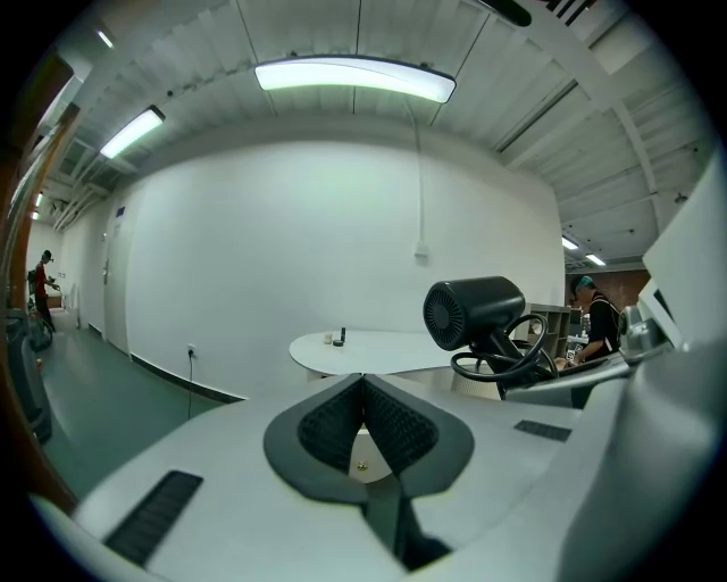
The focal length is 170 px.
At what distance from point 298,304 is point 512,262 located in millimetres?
1795

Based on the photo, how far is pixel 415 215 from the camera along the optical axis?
3.806 feet

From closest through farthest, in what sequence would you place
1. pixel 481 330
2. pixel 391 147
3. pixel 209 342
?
pixel 481 330, pixel 209 342, pixel 391 147

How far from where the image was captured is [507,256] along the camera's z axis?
1.23 meters

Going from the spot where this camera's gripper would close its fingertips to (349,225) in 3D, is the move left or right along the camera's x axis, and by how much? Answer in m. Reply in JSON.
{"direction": "left", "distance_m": 0.110}

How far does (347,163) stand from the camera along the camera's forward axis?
3.678ft

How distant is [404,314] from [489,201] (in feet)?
4.13

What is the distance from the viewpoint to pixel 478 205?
121.0 centimetres

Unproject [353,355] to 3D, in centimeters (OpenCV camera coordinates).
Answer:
(-4.3, 26.3, 68.0)

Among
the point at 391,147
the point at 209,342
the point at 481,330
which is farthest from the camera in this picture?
the point at 391,147

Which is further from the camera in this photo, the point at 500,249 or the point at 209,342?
the point at 500,249

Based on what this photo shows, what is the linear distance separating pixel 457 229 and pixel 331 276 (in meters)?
1.01

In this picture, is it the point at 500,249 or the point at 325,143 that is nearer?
the point at 325,143

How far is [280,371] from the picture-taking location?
1.08 meters

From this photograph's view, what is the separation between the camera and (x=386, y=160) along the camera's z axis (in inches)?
45.10

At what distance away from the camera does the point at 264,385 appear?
1.07 metres

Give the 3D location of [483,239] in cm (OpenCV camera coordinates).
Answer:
(97.0, -42.5, 120.9)

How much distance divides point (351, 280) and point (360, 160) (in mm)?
928

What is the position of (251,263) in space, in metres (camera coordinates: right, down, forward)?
(-0.784, -0.196, 1.064)

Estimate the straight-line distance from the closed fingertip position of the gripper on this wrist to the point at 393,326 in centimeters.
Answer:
106.7

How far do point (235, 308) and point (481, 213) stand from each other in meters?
2.06

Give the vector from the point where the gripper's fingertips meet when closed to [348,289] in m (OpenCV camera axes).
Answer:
(-0.114, -0.067, 1.010)

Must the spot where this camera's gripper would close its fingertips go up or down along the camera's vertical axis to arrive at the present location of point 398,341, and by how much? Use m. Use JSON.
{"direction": "down", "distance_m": 0.224}

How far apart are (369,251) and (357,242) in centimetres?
10.4

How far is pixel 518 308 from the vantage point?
15.4 centimetres

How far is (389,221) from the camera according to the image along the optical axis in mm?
1144

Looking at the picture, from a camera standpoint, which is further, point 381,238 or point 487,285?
point 381,238
